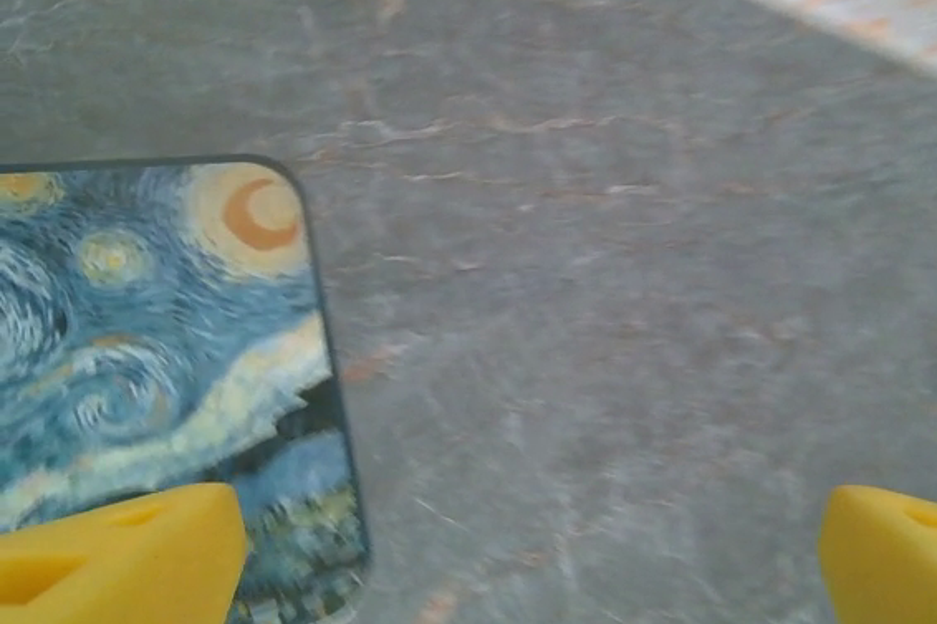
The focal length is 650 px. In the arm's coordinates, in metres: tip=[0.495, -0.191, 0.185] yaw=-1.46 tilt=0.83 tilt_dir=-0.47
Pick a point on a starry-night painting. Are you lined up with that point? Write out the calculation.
Starry-night painting: pixel (168, 356)
Going straight down, the gripper lands at: (350, 472)
Gap right in the image: about -0.047 m
Gap up in the image: about 0.030 m
Image right, in the arm's axes = (cos(yaw), sin(yaw)) = (cos(-1.46), sin(-1.46)) = (0.111, -0.994)
Image up, in the arm's axes = (-sin(yaw), cos(yaw)) = (0.994, 0.111)
Move = gap right * image right + gap up * image up = -0.047 * (0.111, -0.994) + 0.030 * (0.994, 0.111) = (0.025, 0.050) m
New position = tip + move = (0.495, -0.191) + (0.025, 0.050) = (0.520, -0.141) m
Length of the move = sqrt(0.025^2 + 0.050^2) = 0.056 m
Lined up (within 0.02 m)? 0.056 >= 0.02, so no
